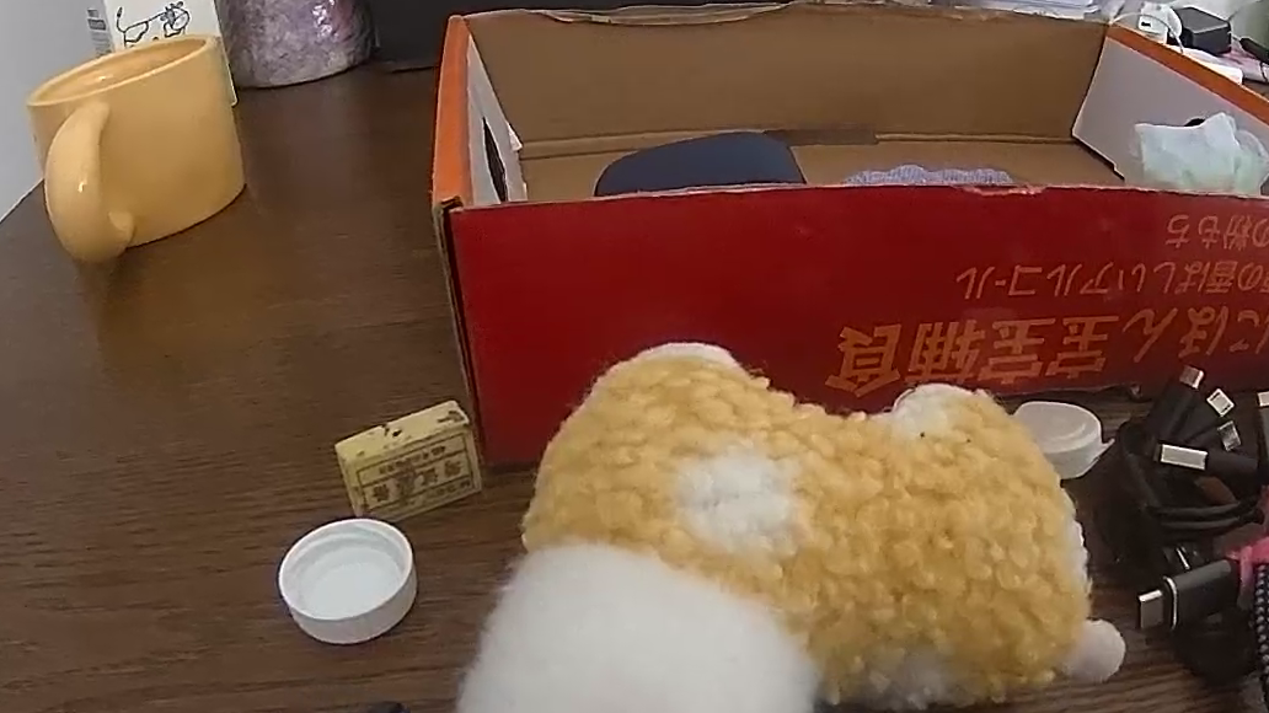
The yellow mug is bigger than the small yellow block located at (413, 464) in real life: false or true?
A) false
B) true
B) true
Loading items starting from the right side of the image, is the white cap located at (346, 574) loaded before or after the yellow mug?
A) before
B) after
A) before
If the yellow mug is towed to the right on screen, is it being pulled toward the white cap located at (346, 574)?
A) no
B) yes
B) yes
Pick true or false: the white cap located at (346, 574) would be the shorter one if set beside the yellow mug.
A) true
B) false
A) true
If the yellow mug and the small yellow block located at (413, 464) swapped places, would the yellow mug look bigger to the camera afterward?
A) yes
B) no
A) yes
With equal real widths, which would appear narrower in the image: the yellow mug or the small yellow block located at (413, 464)?
A) the yellow mug
B) the small yellow block
A) the yellow mug
